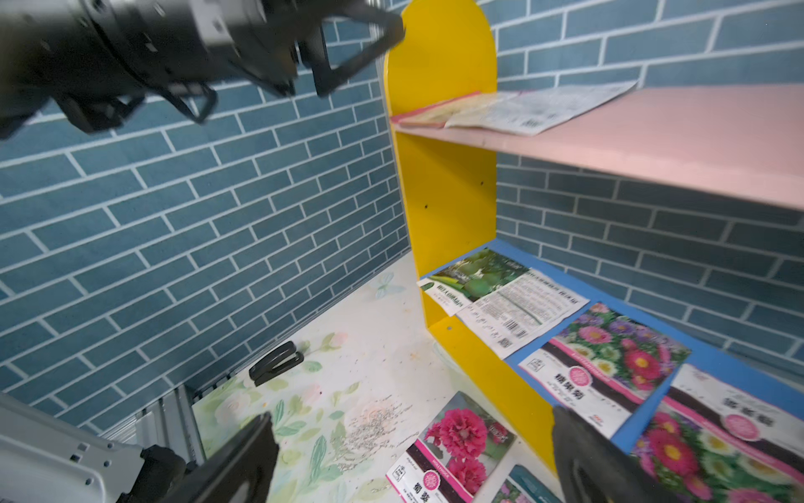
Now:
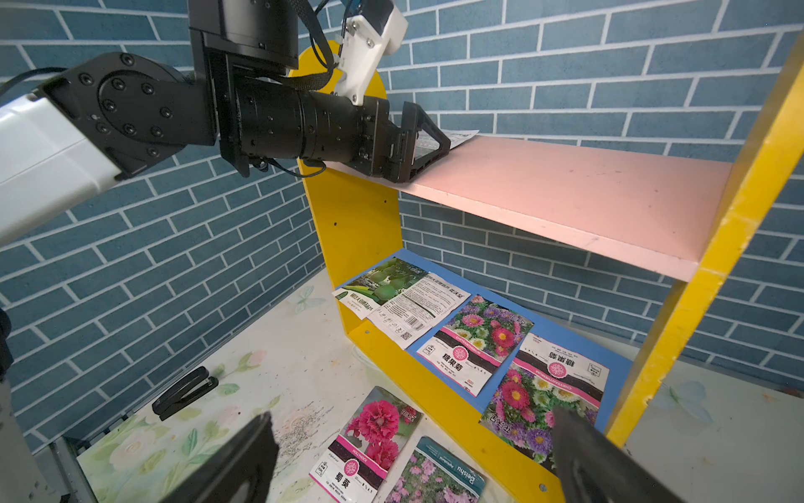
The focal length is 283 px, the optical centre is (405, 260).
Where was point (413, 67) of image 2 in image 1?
[529, 18]
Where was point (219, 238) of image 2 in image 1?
[311, 219]
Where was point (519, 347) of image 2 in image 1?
[670, 382]
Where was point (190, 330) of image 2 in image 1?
[282, 304]
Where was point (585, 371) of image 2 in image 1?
[796, 439]
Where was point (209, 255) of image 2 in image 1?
[301, 235]
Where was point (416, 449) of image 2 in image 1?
[508, 478]
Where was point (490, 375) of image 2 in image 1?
[628, 414]
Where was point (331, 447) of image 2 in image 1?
[409, 450]
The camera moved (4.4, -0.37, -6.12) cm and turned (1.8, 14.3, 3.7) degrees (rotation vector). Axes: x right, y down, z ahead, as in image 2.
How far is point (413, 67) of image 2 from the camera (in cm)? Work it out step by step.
Same point in image 1: (529, 18)
Lens distortion: small, but non-square pixels can throw off triangulation
Estimated depth ≈ 62.3 cm
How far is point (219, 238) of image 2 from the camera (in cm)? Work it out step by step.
Same point in image 1: (311, 219)
Lens distortion: small
Corrected for the turn = (311, 219) rotated by (-1.8, -14.3, -3.7) degrees = (222, 233)
Shift in y = 233 - 238 = -5 px, too small to triangulate
Estimated depth ≈ 71.4 cm
